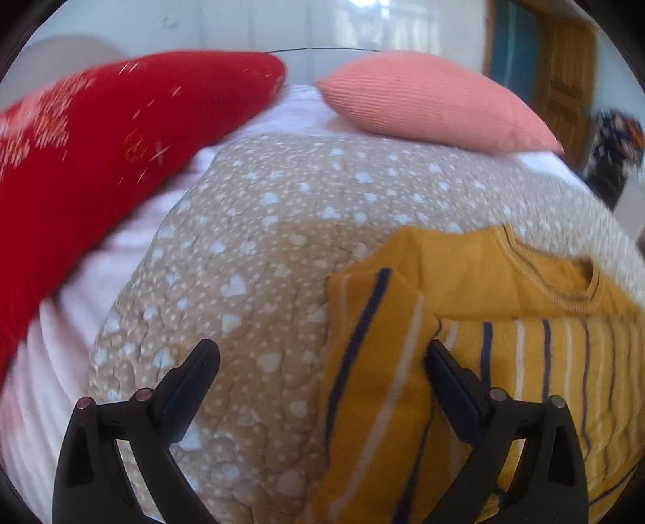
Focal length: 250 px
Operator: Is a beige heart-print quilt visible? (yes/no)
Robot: yes
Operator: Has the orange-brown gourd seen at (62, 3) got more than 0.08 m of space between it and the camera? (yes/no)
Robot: The camera can't see the orange-brown gourd from here.
